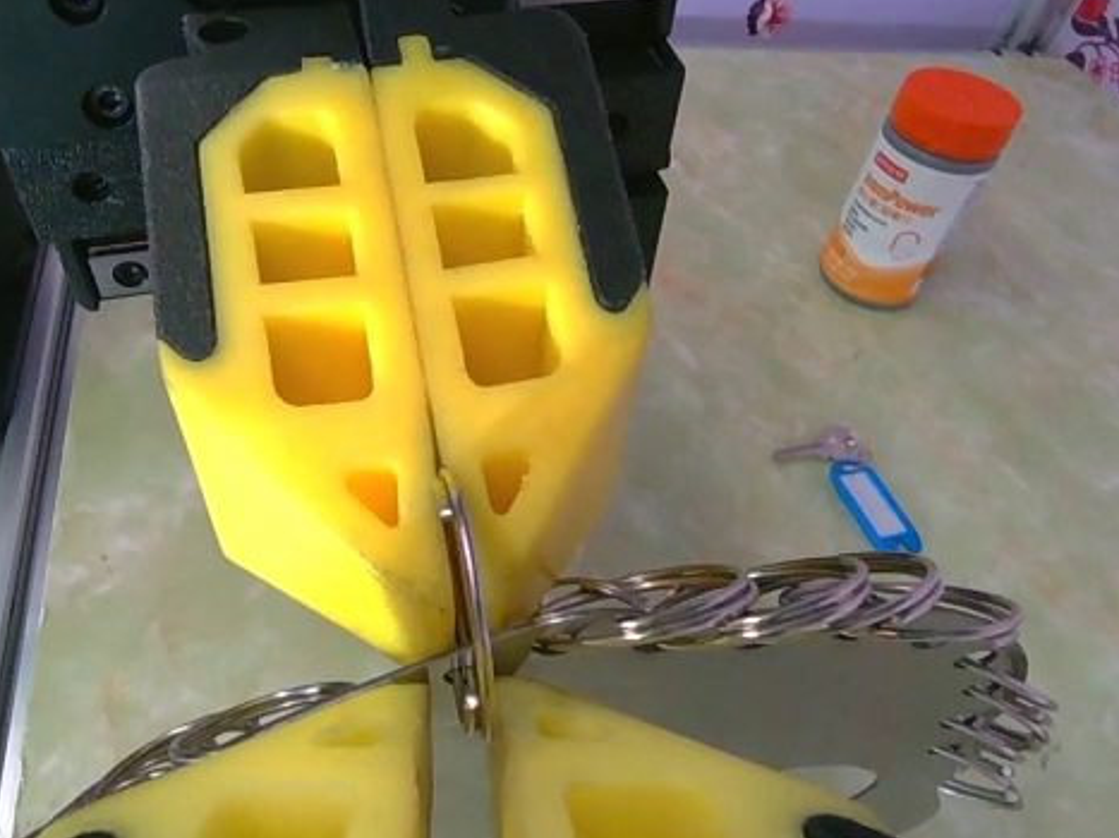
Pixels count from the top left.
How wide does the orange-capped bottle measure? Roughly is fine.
Around 5 cm.
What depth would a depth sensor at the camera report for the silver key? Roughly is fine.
Around 40 cm.
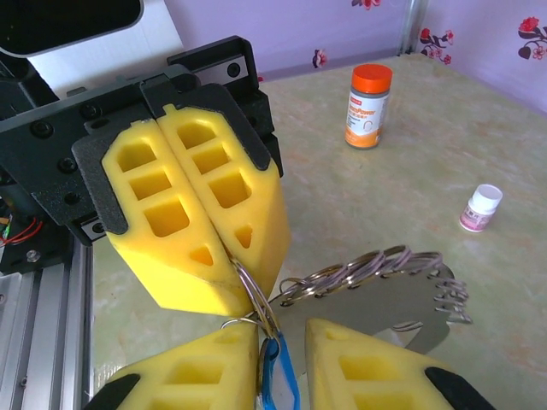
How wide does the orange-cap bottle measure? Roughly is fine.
Around 5 cm.
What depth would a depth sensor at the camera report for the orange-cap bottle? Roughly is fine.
Around 42 cm.
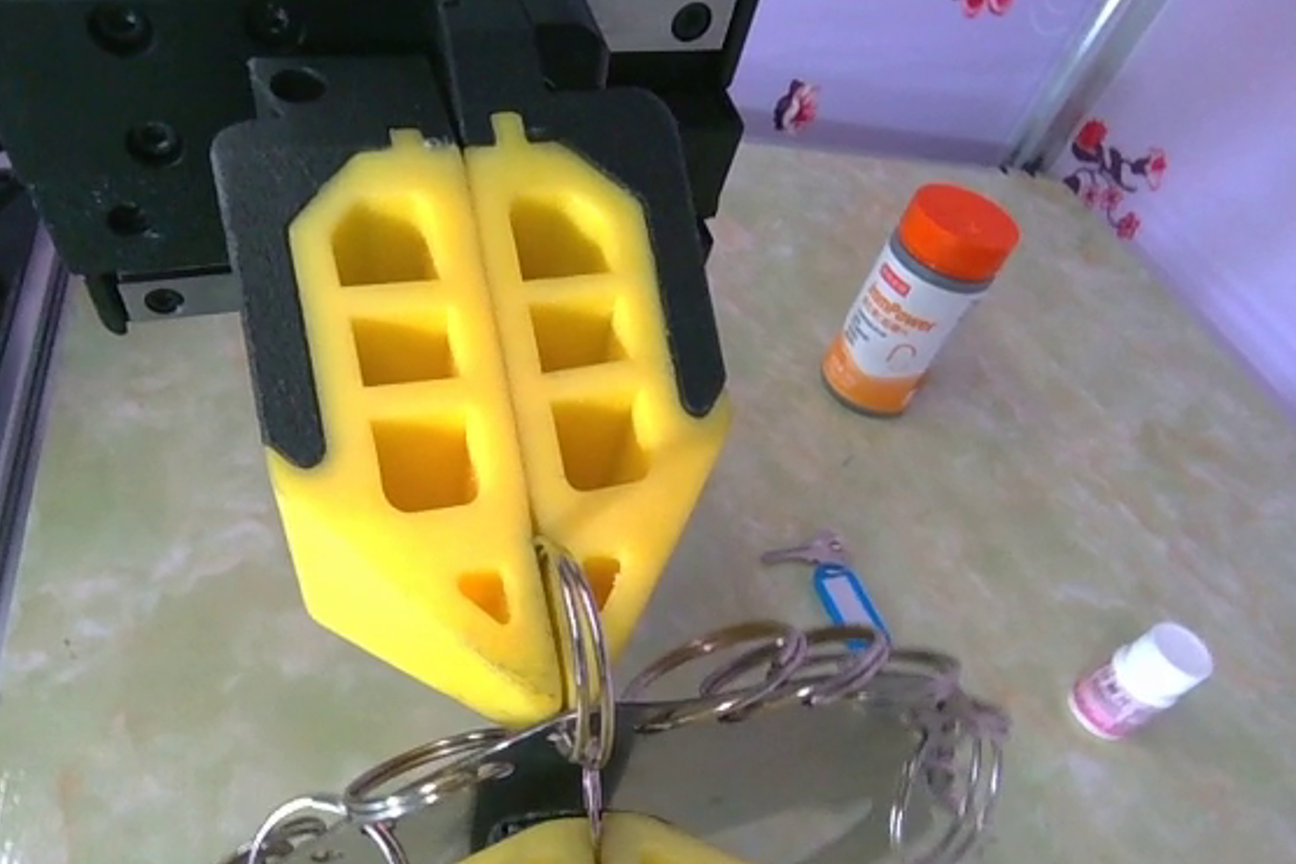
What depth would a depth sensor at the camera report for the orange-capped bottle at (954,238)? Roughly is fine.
Around 40 cm.
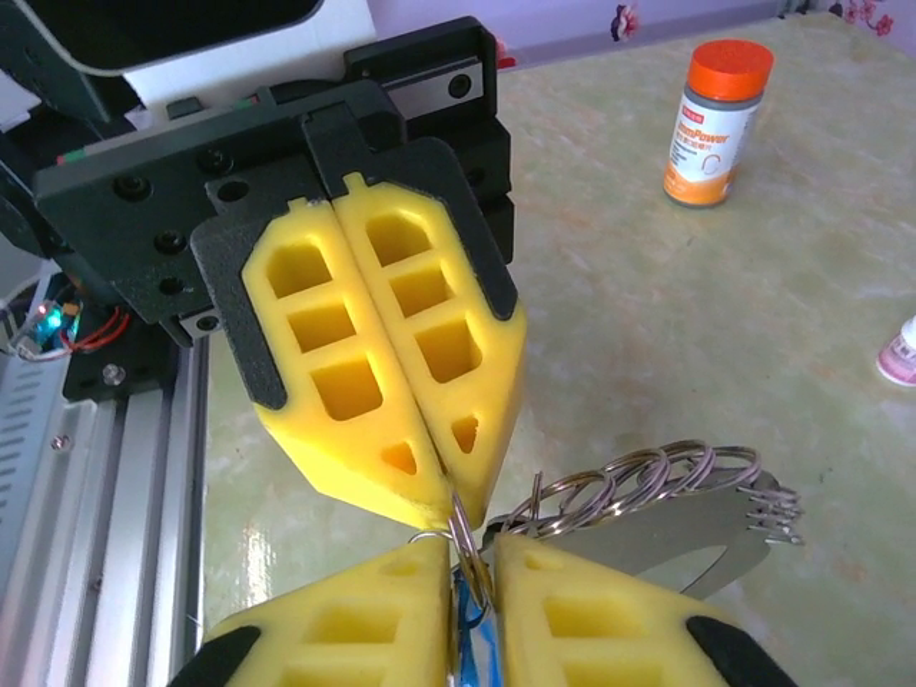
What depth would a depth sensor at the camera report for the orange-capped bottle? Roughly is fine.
Around 36 cm.
